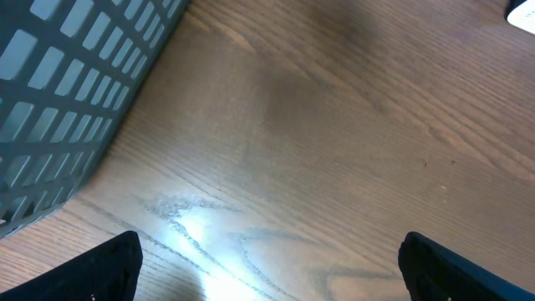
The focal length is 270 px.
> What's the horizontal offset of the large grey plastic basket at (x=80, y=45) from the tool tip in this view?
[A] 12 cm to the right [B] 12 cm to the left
B
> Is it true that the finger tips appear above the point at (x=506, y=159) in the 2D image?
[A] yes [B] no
B
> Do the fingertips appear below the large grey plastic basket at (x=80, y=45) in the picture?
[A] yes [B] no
A
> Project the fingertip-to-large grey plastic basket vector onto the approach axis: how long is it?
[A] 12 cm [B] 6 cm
A
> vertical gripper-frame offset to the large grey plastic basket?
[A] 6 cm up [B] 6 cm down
A
